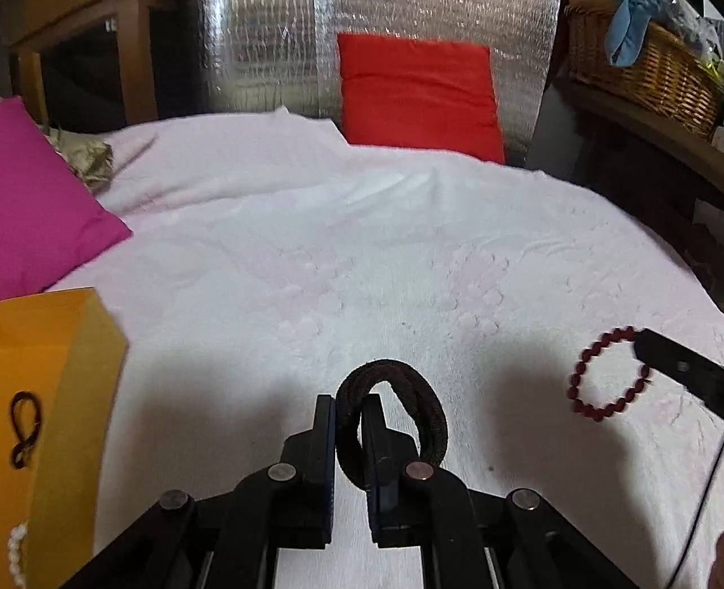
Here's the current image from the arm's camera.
Question: Please report the distance between the lens and the surface at (x=304, y=452). Reply in plain English.
Answer: Estimated at 80 millimeters.

Question: Could you check if the orange box seen at (x=83, y=380) is closer to the camera than 110 millimeters?
Answer: No

Question: Depth estimate for the pale pink bedspread seen at (x=400, y=244), please. Reply in plain English.
Answer: It's 367 millimeters away.

Question: The surface at (x=375, y=95) and the surface at (x=433, y=434): which is further from the camera? Reply in plain English.
Answer: Probably the surface at (x=375, y=95).

Question: From the camera's point of view, how much farther is the surface at (x=113, y=254) than the surface at (x=372, y=448)? Reply in plain English.
Answer: That's about 260 millimeters.

Question: what is distance of the surface at (x=437, y=384) to the camera
Reply in plain English.
Answer: It's roughly 239 millimeters from the lens.

Question: I'm checking: the surface at (x=488, y=159) further than 300 millimeters from the camera?
Answer: Yes

